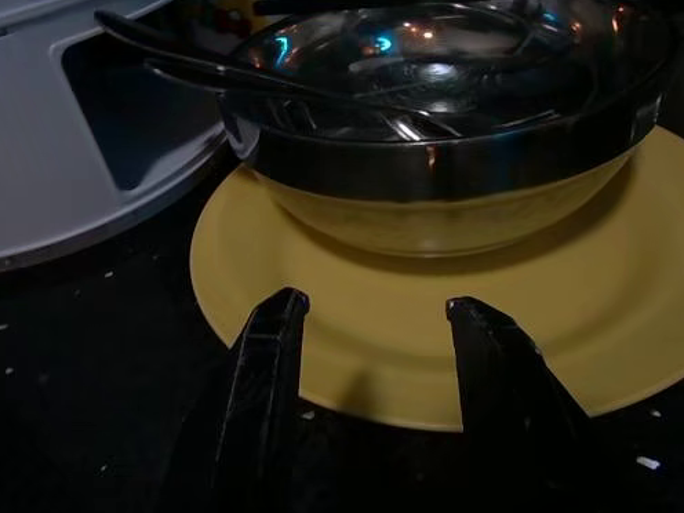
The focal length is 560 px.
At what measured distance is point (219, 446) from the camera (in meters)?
0.07

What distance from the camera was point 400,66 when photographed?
257 millimetres

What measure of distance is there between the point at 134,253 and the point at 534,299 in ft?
0.60

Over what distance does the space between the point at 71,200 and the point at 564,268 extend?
213 millimetres

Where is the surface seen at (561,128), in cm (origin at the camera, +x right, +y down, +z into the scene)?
(6.3, -3.7, 16.1)

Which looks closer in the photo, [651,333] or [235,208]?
[651,333]

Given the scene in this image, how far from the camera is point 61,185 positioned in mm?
251

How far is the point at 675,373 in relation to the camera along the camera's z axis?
157mm

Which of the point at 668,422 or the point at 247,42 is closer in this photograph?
the point at 668,422

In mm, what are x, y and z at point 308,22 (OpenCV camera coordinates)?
(-15, -107, 255)

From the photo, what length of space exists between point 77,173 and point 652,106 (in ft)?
0.76

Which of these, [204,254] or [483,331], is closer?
[483,331]

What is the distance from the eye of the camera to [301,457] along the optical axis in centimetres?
16.6

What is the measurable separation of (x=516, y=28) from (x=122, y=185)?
200mm

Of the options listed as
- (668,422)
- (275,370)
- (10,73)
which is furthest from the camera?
(10,73)

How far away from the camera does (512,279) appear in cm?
20.9

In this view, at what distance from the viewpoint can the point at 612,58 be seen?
0.692ft

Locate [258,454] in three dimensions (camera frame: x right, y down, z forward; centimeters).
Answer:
(-1.0, 2.3, 6.7)

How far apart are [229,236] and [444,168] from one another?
110mm

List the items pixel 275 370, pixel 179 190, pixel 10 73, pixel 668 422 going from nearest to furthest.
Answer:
pixel 275 370 → pixel 668 422 → pixel 10 73 → pixel 179 190

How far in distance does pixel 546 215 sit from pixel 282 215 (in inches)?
4.63

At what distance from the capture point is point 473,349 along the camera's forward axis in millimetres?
95

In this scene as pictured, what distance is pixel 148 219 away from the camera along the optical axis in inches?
11.49
